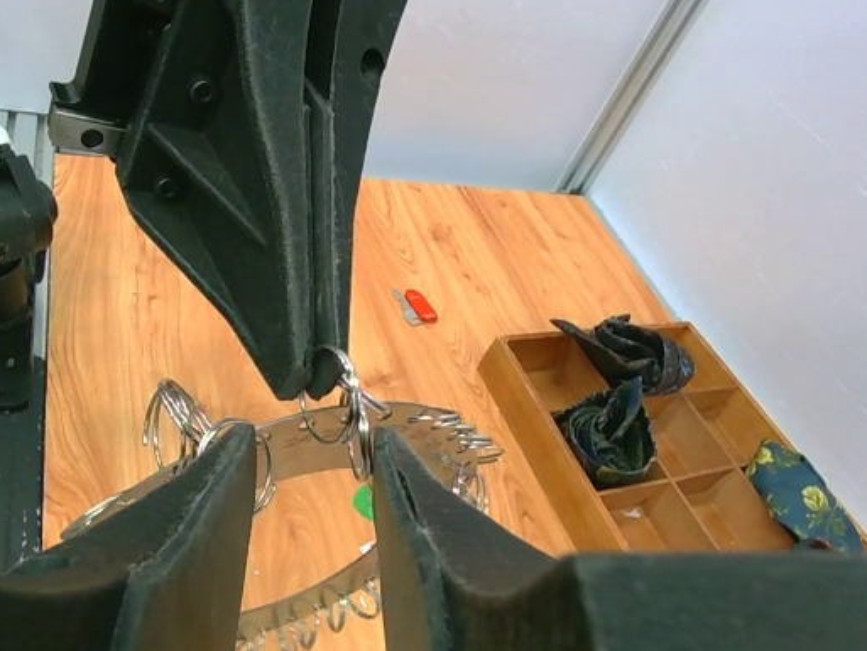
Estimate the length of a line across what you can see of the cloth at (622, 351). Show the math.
True size ≈ 12.3 cm
Opposite edges: (568, 321), (682, 384)
Apparent size = √((682 - 568)² + (384 - 321)²) = 130 px
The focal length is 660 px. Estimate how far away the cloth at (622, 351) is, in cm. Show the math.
Depth = focal length × true size / apparent size = 660 × 12.3 / 130 = 62.4 cm
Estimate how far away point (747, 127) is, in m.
0.743
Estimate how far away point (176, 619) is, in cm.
7.7
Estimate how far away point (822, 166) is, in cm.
66.8
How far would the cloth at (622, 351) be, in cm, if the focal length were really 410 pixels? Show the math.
Depth = focal length × true size / apparent size = 410 × 12.3 / 130 = 38.8 cm
